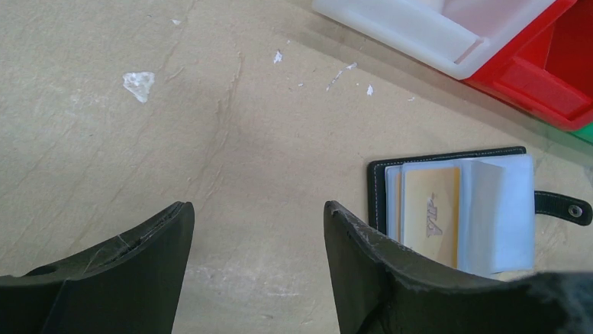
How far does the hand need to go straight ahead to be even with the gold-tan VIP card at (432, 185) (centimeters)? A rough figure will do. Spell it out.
Seven centimetres.
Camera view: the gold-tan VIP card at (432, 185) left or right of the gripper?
Right.
